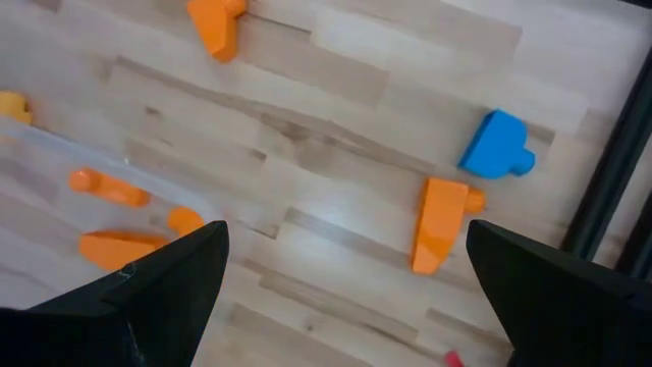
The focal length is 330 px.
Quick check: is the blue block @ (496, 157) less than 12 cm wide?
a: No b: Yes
b
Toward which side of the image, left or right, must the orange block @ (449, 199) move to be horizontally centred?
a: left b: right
a
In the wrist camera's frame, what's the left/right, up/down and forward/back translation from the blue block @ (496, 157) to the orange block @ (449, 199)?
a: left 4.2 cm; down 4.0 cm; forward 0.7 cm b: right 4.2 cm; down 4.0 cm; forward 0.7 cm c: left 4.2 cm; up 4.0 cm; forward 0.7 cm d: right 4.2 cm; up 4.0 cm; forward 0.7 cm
a
